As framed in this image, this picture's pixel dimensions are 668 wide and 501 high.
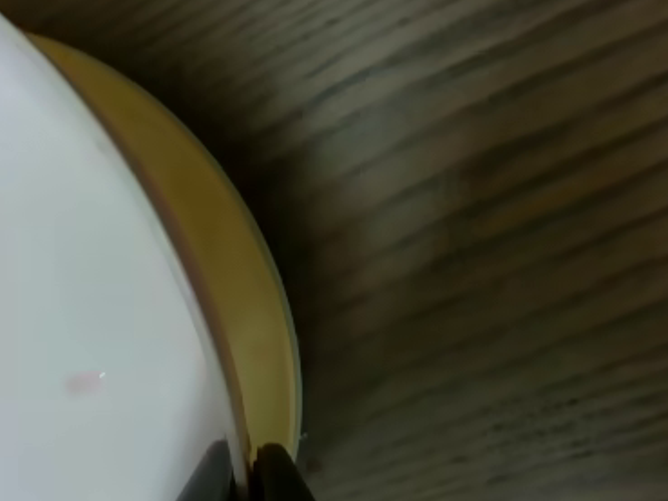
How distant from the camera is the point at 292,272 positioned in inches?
6.47

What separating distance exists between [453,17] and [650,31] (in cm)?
4.3

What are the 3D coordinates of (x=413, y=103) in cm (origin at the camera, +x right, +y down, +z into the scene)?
(1.9, -3.7, 15.2)

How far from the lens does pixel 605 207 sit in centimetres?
15.2

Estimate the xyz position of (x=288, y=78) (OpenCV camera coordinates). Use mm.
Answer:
(-12, -45, 155)

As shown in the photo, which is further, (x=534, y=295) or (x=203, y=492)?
(x=534, y=295)

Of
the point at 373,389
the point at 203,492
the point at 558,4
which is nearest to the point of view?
the point at 203,492

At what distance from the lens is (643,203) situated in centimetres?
15.0

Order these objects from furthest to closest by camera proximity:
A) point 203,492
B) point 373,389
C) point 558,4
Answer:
1. point 373,389
2. point 558,4
3. point 203,492

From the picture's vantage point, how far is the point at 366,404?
16.9cm

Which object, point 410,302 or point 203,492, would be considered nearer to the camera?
point 203,492

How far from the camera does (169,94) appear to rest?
0.16 metres

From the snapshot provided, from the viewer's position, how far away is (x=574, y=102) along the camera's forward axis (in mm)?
148

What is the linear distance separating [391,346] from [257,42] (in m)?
0.09

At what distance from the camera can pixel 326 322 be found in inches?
6.53

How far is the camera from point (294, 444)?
152 millimetres

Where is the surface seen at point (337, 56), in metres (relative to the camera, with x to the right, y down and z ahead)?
(0.000, -0.049, 0.152)

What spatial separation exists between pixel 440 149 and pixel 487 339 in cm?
5.1

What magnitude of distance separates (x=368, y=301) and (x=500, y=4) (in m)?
0.08

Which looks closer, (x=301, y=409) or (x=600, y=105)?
(x=600, y=105)

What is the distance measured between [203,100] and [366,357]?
0.08m

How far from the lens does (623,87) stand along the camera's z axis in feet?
0.48

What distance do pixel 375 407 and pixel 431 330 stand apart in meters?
0.03
